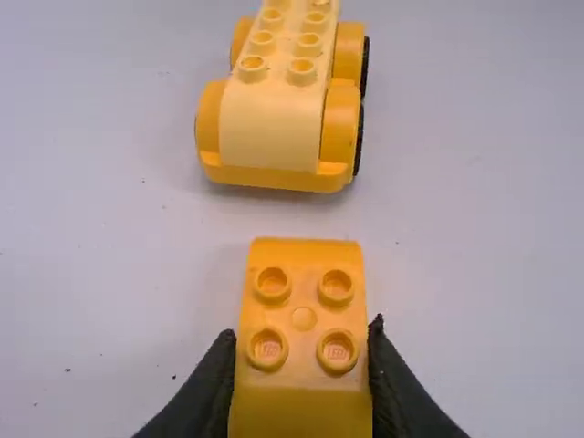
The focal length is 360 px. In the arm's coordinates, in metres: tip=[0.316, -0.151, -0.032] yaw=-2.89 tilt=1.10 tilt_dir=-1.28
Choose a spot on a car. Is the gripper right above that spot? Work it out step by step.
Car: pixel (271, 123)
Where the gripper would land: (301, 351)
Gap right in the image ≈ -0.007 m
Gap up in the image ≈ 0.061 m
Image right, in the arm's axes = (cos(yaw), sin(yaw)) = (cos(-2.89), sin(-2.89)) = (-0.969, -0.249)
Image up, in the arm's axes = (-sin(yaw), cos(yaw)) = (0.249, -0.969)
Move = gap right * image right + gap up * image up = -0.007 * (-0.969, -0.249) + 0.061 * (0.249, -0.969) = (0.022, -0.057) m
New position = tip + move = (0.316, -0.151) + (0.022, -0.057) = (0.338, -0.208) m
Length of the move = sqrt(0.022^2 + (-0.057)^2) = 0.061 m
Lined up (within 0.02 m)? 0.061 >= 0.02, so no
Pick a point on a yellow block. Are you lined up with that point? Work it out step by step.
Yellow block: pixel (305, 316)
Where the gripper would land: (301, 351)
Gap right in the image ≈ 0.001 m
Gap up in the image ≈ 0.005 m
Image right, in the arm's axes = (cos(yaw), sin(yaw)) = (cos(-2.89), sin(-2.89)) = (-0.969, -0.249)
Image up, in the arm's axes = (-sin(yaw), cos(yaw)) = (0.249, -0.969)
Move = gap right * image right + gap up * image up = 0.001 * (-0.969, -0.249) + 0.005 * (0.249, -0.969) = (0.000, -0.005) m
New position = tip + move = (0.316, -0.151) + (0.000, -0.005) = (0.316, -0.156) m
Length of the move = sqrt(0.000^2 + (-0.005)^2) = 0.005 m
Lined up (within 0.02 m)? 0.005 < 0.02, so yes
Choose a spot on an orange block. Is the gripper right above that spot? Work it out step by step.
Orange block: pixel (305, 288)
Where the gripper would land: (301, 351)
Gap right in the image ≈ 0.002 m
Gap up in the image ≈ 0.012 m
Image right, in the arm's axes = (cos(yaw), sin(yaw)) = (cos(-2.89), sin(-2.89)) = (-0.969, -0.249)
Image up, in the arm's axes = (-sin(yaw), cos(yaw)) = (0.249, -0.969)
Move = gap right * image right + gap up * image up = 0.002 * (-0.969, -0.249) + 0.012 * (0.249, -0.969) = (0.001, -0.012) m
New position = tip + move = (0.316, -0.151) + (0.001, -0.012) = (0.317, -0.163) m
Length of the move = sqrt(0.001^2 + (-0.012)^2) = 0.012 m
Lined up (within 0.02 m)? 0.012 < 0.02, so yes
